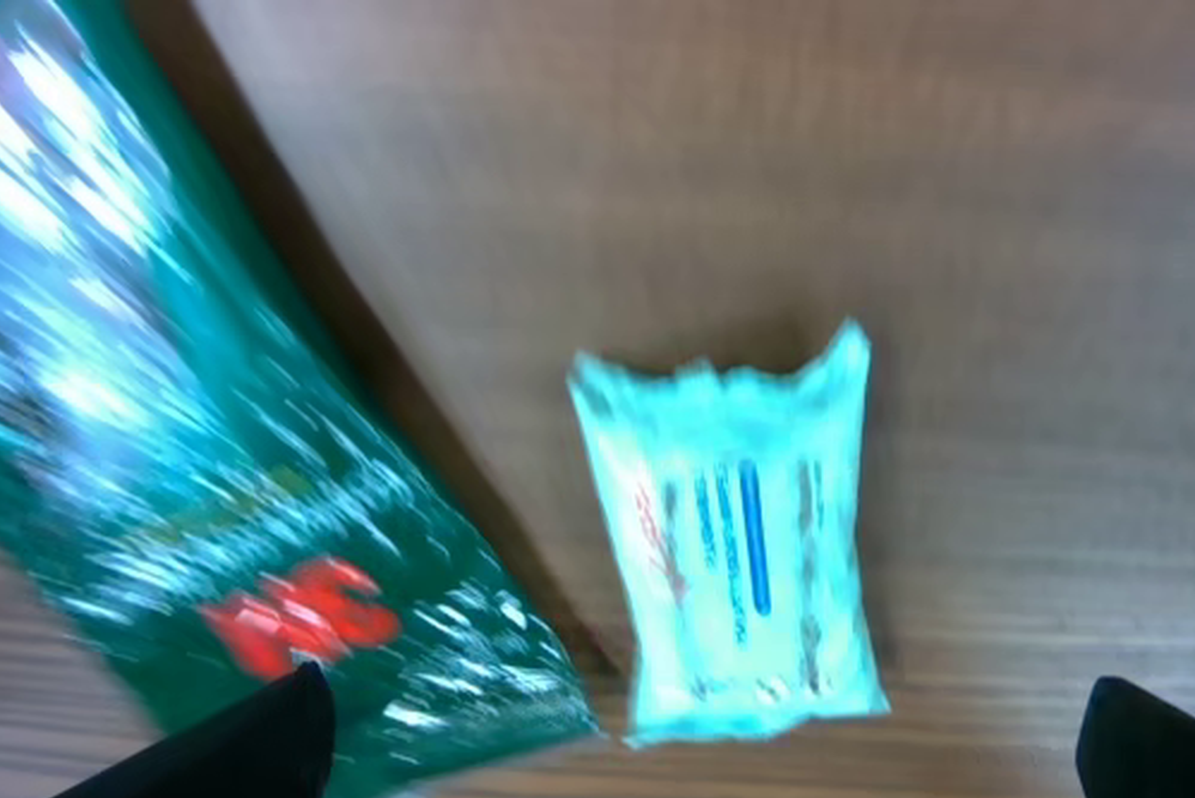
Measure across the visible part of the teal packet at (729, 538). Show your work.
Physical size ≈ 6.5 cm
Edges: (615, 553), (853, 523)
Apparent size = sqrt((853 - 615)^2 + (553 - 523)^2) = 240 px
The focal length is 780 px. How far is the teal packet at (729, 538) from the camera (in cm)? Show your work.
Distance from the camera = focal length * physical size / apparent size = 780 * 6.5 / 240 = 21.1 cm
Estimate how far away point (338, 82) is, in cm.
19.0
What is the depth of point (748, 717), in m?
0.233
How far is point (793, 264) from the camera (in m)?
0.209
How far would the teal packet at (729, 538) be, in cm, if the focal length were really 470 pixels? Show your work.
Distance from the camera = focal length * physical size / apparent size = 470 * 6.5 / 240 = 12.7 cm
